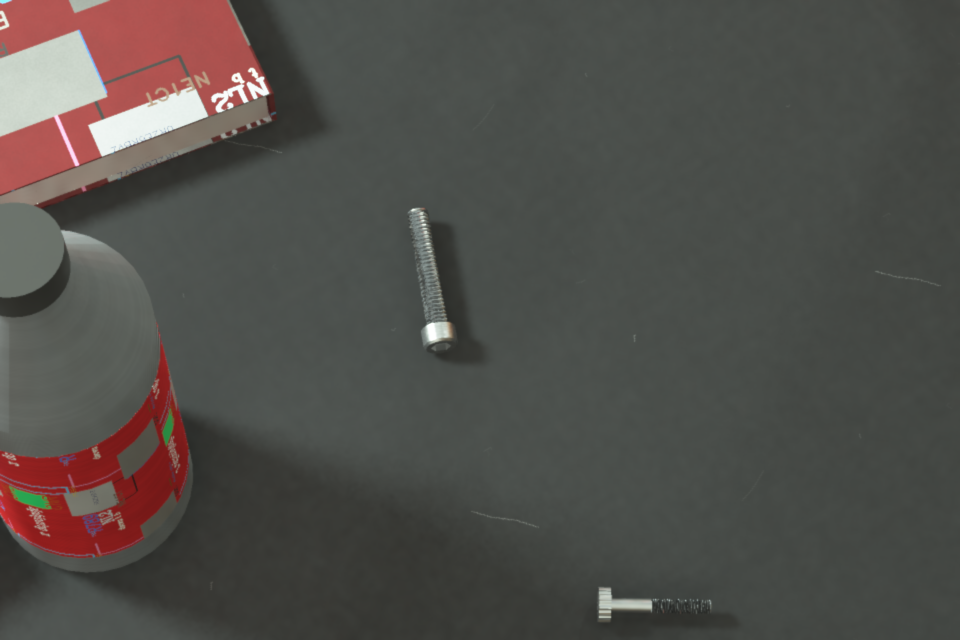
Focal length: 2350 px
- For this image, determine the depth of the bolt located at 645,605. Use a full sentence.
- The camera depth at the bolt located at 645,605 is 31.4in.
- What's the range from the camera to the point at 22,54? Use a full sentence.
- By my estimate, the point at 22,54 is 34.3in from the camera.
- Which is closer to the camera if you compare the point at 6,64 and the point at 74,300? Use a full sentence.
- Depth-wise, of the point at 6,64 and the point at 74,300, the nearer is the point at 74,300.
